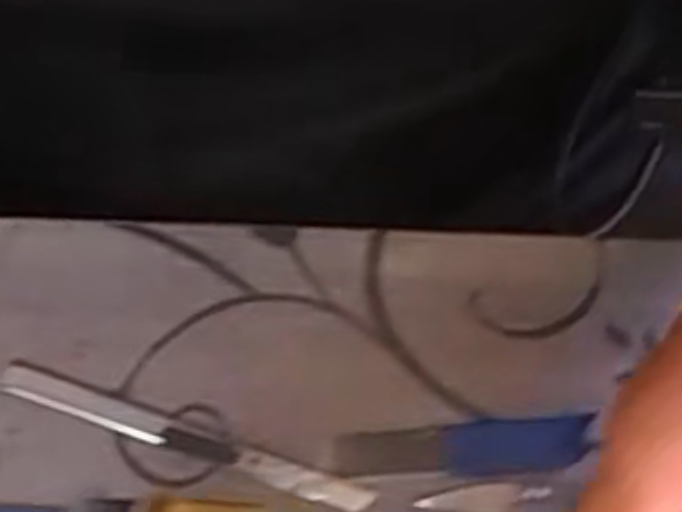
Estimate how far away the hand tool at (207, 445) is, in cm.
38.6
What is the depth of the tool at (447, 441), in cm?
38.9
